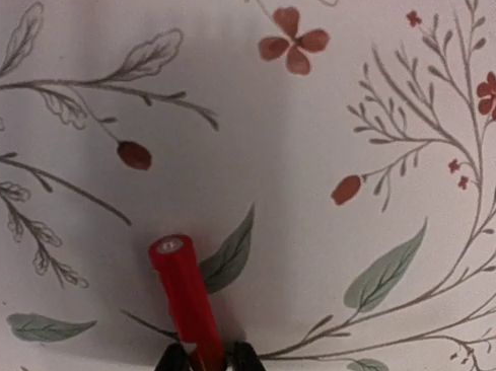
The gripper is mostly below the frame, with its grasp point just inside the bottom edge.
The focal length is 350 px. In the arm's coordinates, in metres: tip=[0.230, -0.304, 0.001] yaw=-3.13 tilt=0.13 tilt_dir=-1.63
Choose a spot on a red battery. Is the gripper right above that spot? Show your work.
Red battery: at (184, 292)
Where the gripper would land: (210, 359)
Offset right in the picture ≈ -0.007 m
Offset up in the picture ≈ 0.029 m
Picture right, in the arm's axes = (cos(yaw), sin(yaw)) = (cos(-3.13), sin(-3.13)) = (-1.000, -0.012)
Picture up, in the arm's axes = (-sin(yaw), cos(yaw)) = (0.012, -1.000)
Move = offset right × picture right + offset up × picture up = -0.007 × (-1.000, -0.012) + 0.029 × (0.012, -1.000) = (0.007, -0.029) m
Goal = tip + move = (0.230, -0.304) + (0.007, -0.029) = (0.237, -0.333) m
Distance to move = √(0.007² + (-0.029)²) = 0.030 m
Lined up (within 0.02 m)? 0.030 ≥ 0.02, so no
